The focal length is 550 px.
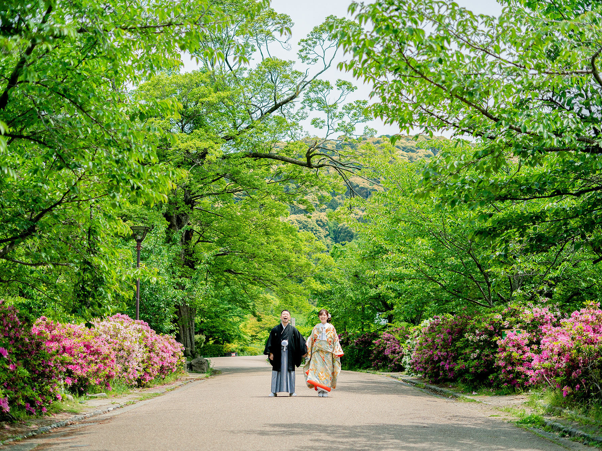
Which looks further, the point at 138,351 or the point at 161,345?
the point at 161,345

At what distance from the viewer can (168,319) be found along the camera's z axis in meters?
20.1

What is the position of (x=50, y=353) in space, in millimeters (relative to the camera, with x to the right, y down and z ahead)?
(-4171, 2136, 9129)

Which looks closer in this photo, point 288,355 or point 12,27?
point 12,27

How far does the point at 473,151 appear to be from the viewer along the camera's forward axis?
931 centimetres

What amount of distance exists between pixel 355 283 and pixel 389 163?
992cm

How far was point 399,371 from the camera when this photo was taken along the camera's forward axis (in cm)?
2671

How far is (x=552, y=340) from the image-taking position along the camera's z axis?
32.8 ft

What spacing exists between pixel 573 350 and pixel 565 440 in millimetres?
1899

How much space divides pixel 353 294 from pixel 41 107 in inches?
1061

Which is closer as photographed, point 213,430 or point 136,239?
point 213,430

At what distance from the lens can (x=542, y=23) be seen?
689 cm

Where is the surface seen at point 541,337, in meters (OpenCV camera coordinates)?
(5.56, 2.59, 12.75)

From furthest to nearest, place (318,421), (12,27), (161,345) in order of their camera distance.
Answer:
(161,345) > (318,421) > (12,27)

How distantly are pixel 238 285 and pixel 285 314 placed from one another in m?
17.6

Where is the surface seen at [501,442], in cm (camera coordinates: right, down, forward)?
(260, 281, 714)

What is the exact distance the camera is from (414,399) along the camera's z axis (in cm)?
1292

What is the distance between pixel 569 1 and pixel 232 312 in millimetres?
43808

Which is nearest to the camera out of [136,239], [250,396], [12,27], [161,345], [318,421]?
[12,27]

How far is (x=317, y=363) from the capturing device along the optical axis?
1308cm

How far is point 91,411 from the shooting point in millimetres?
9789

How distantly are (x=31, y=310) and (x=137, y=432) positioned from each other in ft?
10.9

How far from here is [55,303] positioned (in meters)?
9.43
